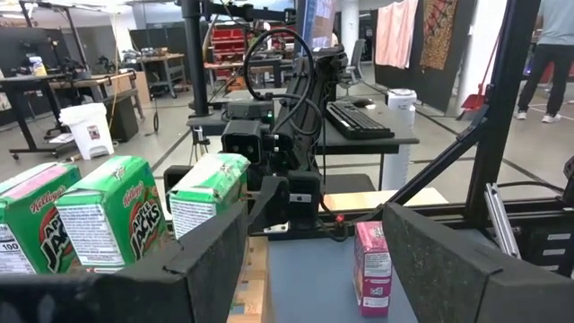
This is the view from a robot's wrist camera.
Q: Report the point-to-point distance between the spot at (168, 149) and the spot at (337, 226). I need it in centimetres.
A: About 323 centimetres.
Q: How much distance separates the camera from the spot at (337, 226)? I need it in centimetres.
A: About 60 centimetres.
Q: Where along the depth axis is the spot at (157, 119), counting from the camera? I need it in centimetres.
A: About 432 centimetres.
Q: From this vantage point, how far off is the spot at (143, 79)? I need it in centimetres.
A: About 469 centimetres.
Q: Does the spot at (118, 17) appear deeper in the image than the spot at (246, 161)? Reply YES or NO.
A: YES.
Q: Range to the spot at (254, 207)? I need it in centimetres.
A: About 30 centimetres.
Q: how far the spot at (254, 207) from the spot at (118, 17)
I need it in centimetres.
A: About 548 centimetres.
